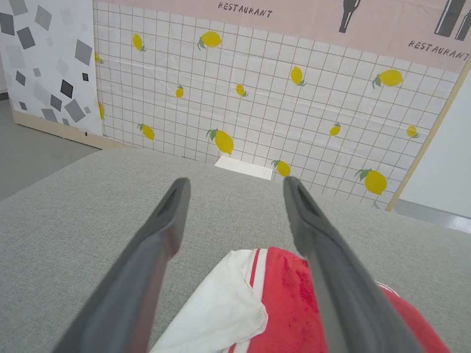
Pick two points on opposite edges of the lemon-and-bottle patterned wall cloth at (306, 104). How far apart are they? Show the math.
Physical span ≈ 125.3 cm
Endpoints: (101, 104), (444, 104)
Apparent span = 444 - 101 = 343 px
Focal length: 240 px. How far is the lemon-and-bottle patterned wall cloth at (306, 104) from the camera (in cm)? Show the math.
Distance from the camera = focal length × physical span / apparent span = 240 × 125.3 / 343 = 87.7 cm
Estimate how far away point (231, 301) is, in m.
0.213
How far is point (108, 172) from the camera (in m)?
0.387
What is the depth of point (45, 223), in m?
0.273
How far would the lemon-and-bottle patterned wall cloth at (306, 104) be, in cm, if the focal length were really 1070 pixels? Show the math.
Distance from the camera = focal length × physical span / apparent span = 1070 × 125.3 / 343 = 390.9 cm
